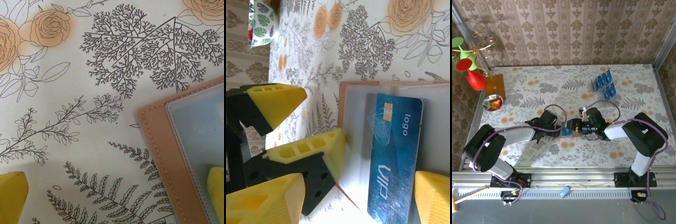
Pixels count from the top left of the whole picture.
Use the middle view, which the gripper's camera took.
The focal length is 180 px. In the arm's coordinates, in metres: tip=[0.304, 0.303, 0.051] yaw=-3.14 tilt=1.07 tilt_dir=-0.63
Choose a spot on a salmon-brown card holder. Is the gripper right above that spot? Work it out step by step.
Salmon-brown card holder: pixel (346, 88)
Spot straight below the gripper: (398, 173)
Error right in the image ≈ -0.068 m
Error up in the image ≈ 0.067 m
Image right, in the arm's axes = (cos(yaw), sin(yaw)) = (cos(-3.14), sin(-3.14)) = (-1.000, -0.002)
Image up, in the arm's axes = (-sin(yaw), cos(yaw)) = (0.002, -1.000)
Move = error right * image right + error up * image up = -0.068 * (-1.000, -0.002) + 0.067 * (0.002, -1.000) = (0.068, -0.067) m
Goal = tip + move = (0.304, 0.303) + (0.068, -0.067) = (0.372, 0.236) m
Distance to move = sqrt(0.068^2 + (-0.067)^2) = 0.095 m
Lined up (within 0.02 m)? 0.095 >= 0.02, so no
